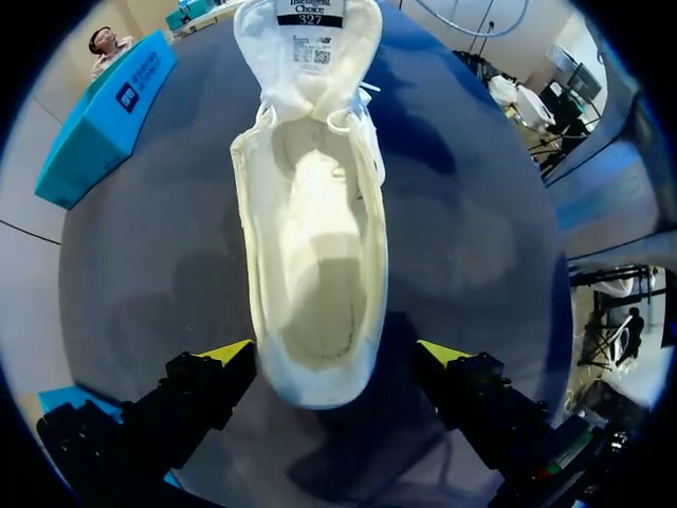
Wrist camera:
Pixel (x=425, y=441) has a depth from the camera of 6.4 inches.
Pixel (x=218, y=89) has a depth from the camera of 9.6 inches.
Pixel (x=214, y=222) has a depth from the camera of 8.0 inches.
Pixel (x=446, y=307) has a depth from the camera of 7.4 inches.
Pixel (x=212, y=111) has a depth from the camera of 9.2 inches.
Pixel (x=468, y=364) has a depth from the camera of 2.6 inches.
